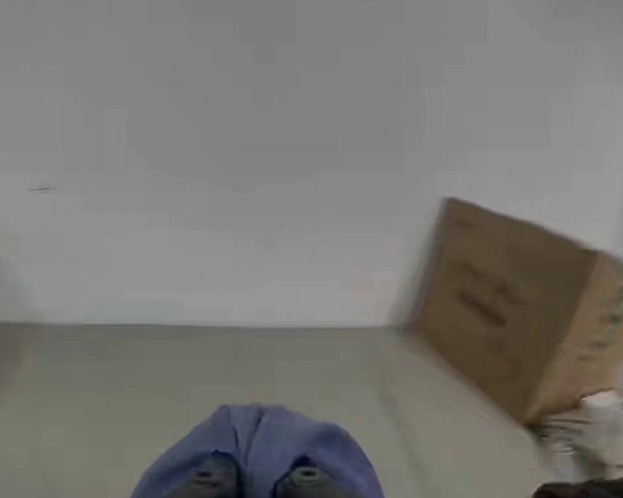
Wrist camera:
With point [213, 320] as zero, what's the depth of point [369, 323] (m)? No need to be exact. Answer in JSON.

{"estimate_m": 0.23}

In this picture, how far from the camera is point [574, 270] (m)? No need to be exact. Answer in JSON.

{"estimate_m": 0.81}

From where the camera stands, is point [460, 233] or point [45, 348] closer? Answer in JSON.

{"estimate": "point [45, 348]"}

